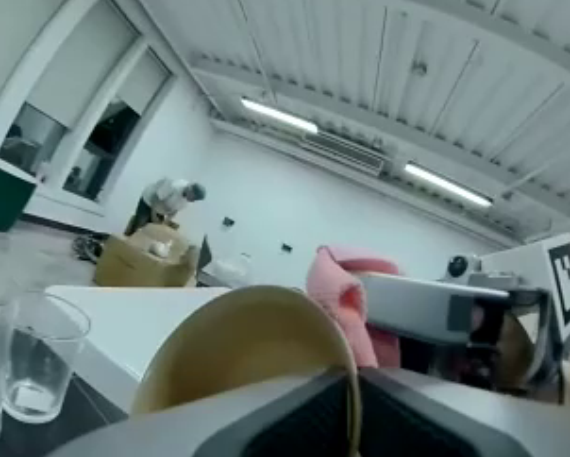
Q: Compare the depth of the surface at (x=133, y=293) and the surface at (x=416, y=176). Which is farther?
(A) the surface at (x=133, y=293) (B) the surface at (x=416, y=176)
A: (B) the surface at (x=416, y=176)
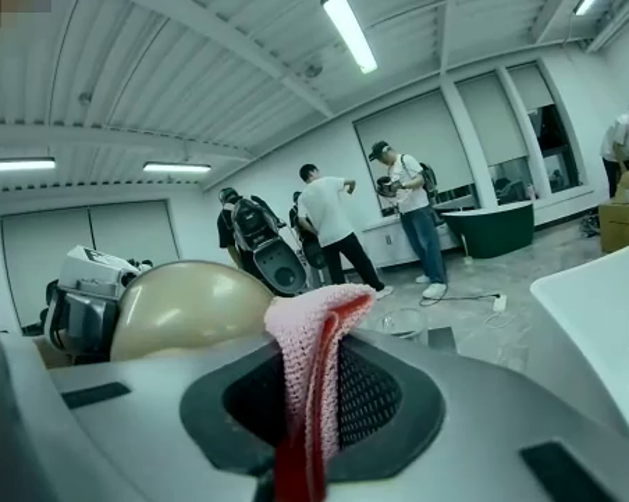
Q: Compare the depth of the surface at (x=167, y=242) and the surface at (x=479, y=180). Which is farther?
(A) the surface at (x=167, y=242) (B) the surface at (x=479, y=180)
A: (A) the surface at (x=167, y=242)
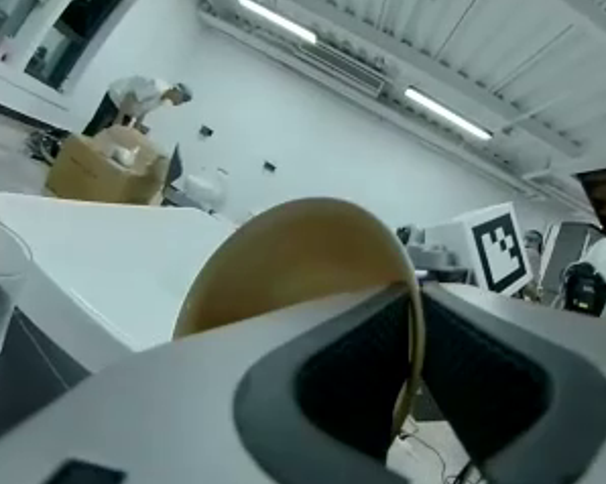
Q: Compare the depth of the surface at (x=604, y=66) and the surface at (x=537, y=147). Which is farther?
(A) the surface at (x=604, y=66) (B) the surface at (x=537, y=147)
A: (B) the surface at (x=537, y=147)
